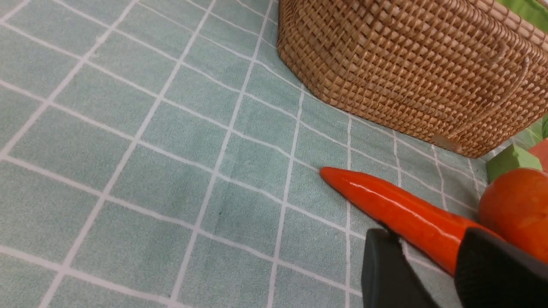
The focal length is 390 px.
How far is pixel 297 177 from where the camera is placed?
0.260 m

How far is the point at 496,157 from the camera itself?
0.389 metres

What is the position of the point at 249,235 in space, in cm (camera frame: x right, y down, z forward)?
(-1.5, 4.3, 21.4)

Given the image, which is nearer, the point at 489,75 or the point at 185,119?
the point at 185,119

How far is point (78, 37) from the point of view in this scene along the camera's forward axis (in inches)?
9.38

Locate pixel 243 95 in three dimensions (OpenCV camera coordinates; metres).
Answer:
(-0.024, -0.046, 0.282)

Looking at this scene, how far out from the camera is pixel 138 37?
0.264m

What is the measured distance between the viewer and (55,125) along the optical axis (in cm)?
19.7

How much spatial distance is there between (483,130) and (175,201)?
0.300 metres

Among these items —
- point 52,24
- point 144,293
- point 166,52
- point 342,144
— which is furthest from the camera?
point 342,144

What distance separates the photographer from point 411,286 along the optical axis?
0.081 m

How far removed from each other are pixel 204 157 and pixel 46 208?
8.7 cm

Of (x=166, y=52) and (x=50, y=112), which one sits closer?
(x=50, y=112)

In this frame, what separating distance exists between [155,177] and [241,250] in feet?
0.198

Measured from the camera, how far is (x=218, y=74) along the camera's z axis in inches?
11.13

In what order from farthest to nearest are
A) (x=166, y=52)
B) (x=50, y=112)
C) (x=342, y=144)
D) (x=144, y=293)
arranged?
(x=342, y=144)
(x=166, y=52)
(x=50, y=112)
(x=144, y=293)

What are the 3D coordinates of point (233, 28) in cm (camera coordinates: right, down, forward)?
(-3.6, -11.0, 32.7)

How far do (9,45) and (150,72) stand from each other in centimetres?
7.6

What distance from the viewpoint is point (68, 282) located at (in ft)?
0.523

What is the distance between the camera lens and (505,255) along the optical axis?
0.316 feet

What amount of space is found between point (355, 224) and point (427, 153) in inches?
5.57

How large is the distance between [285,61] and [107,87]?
0.158 meters

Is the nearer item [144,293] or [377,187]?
[144,293]
